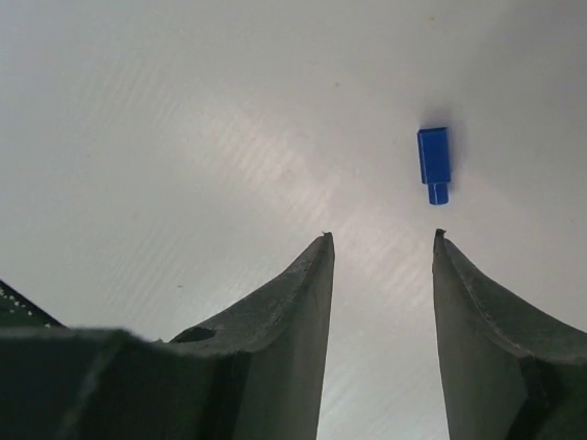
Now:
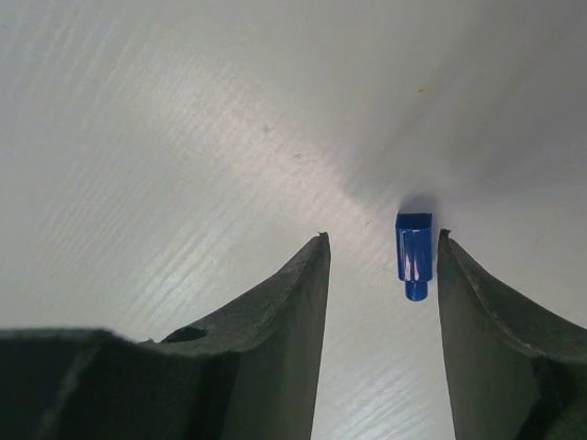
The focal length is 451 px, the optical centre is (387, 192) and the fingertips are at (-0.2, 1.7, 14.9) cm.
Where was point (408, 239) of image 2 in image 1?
[428, 143]
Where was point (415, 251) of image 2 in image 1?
[435, 153]
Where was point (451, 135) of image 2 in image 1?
[460, 52]
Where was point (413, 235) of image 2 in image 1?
[432, 137]
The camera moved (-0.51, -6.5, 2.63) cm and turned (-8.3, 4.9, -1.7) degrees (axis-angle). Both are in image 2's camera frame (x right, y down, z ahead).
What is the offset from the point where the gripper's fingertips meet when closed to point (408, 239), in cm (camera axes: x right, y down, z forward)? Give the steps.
Same point in image 1: (428, 143)
Lens distortion: small
Without the rotation = (428, 143) rotated by (8.3, -4.9, 1.7) degrees = (392, 76)
Parallax in y = 76 - 239 = -163 px
Pixels from centre = 76 - 192 = -116 px
Depth = (focal length * move down - pixels from centre * move ahead) / parallax = (451 * (-6.5) - (-116) * 2.63) / (-163) = (-2931.5 - (-305.08)) / (-163) = -2626.42 / (-163) = 16.1 cm
Right of the camera = (x - centre x) * depth / focal length = (408 - 387) * 16.1 / 451 = 0.7 cm
Down from the camera = (y - centre y) * depth / focal length = (239 - 192) * 16.1 / 451 = 1.7 cm
Offset = (right, down, depth) - fingertips = (0.7, 1.7, 16.1) - (-0.2, 1.7, 14.9) = (0.9, 0.0, 1.2) cm
Is that point where the fingertips would close? maybe
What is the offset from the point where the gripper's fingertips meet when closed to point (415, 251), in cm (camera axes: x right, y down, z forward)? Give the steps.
Same point in image 1: (435, 153)
Lens distortion: small
Without the rotation = (435, 153) rotated by (8.3, -4.9, 1.7) degrees = (399, 87)
Parallax in y = 87 - 251 = -164 px
Pixels from centre = 87 - 192 = -105 px
Depth = (focal length * move down - pixels from centre * move ahead) / parallax = (451 * (-6.5) - (-105) * 2.63) / (-164) = (-2931.5 - (-276.15)) / (-164) = -2655.35 / (-164) = 16.2 cm
Right of the camera = (x - centre x) * depth / focal length = (415 - 387) * 16.2 / 451 = 1.0 cm
Down from the camera = (y - centre y) * depth / focal length = (251 - 192) * 16.2 / 451 = 2.1 cm
Offset = (right, down, depth) - fingertips = (1.0, 2.1, 16.2) - (-0.2, 1.7, 14.9) = (1.2, 0.4, 1.3) cm
Is that point where the fingertips would close? maybe
